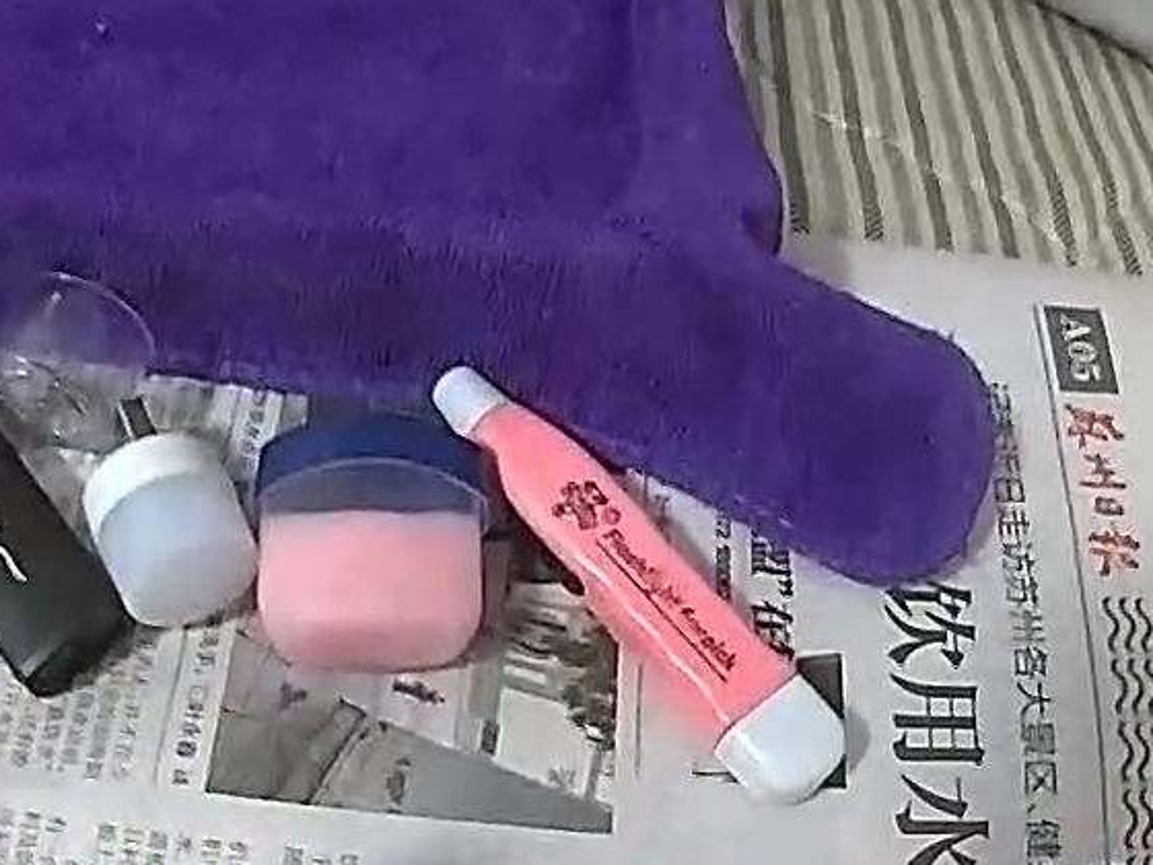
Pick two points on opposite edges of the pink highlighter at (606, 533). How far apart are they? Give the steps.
Physical size ~ 8.7 cm
Opposite edges: (467, 368), (820, 787)
Apparent size = sqrt((820 - 467)**2 + (787 - 368)**2) = 548 px
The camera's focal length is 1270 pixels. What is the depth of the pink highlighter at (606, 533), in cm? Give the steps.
Depth = focal length * physical size / apparent size = 1270 * 8.7 / 548 = 20.2 cm
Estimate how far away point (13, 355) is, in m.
0.214
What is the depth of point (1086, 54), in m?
0.299
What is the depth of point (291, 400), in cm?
21.9
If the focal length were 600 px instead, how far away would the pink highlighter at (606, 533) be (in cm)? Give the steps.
Depth = focal length * physical size / apparent size = 600 * 8.7 / 548 = 9.5 cm
